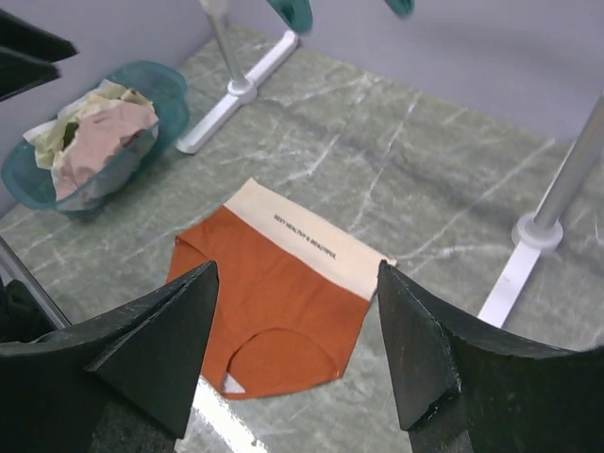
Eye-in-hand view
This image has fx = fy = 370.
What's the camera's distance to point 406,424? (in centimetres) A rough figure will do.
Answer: 10 centimetres
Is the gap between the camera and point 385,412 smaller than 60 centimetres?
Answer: yes
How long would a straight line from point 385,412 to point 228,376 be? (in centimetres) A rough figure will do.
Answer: 21 centimetres
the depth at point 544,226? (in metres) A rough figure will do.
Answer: 0.48 metres
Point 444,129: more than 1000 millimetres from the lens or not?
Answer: no
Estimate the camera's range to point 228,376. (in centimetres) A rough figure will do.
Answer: 50 centimetres
